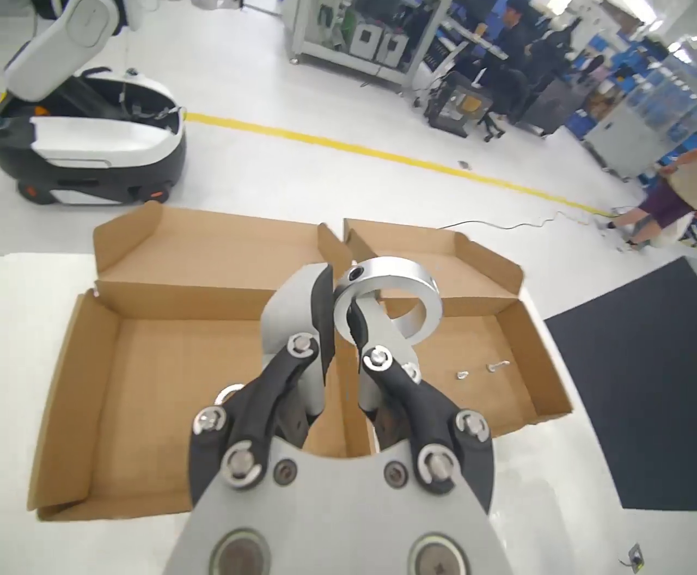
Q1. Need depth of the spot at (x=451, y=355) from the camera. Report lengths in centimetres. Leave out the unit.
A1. 46.5

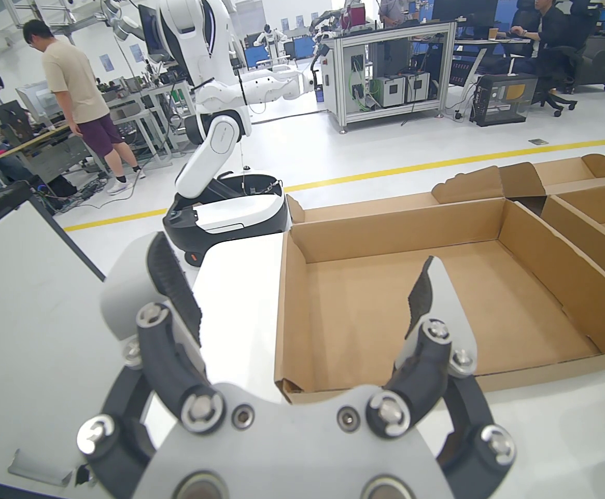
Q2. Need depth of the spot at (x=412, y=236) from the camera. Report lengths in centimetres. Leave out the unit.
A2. 36.8

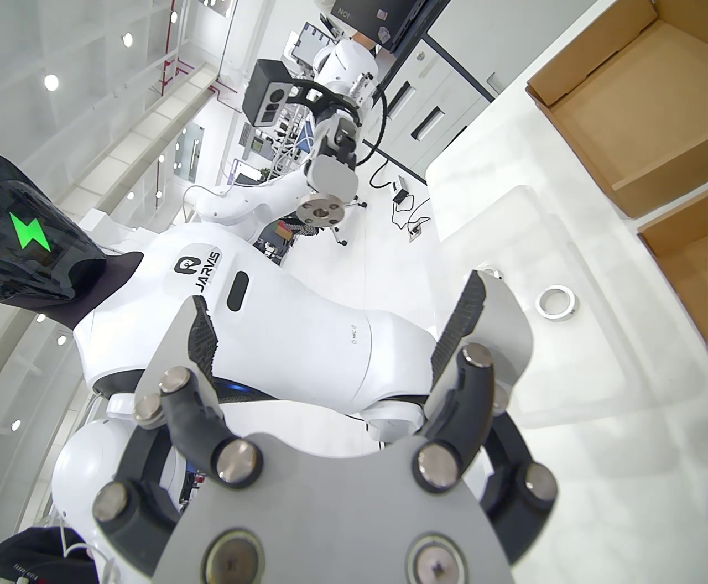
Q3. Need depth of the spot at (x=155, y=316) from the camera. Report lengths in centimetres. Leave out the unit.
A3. 35.1

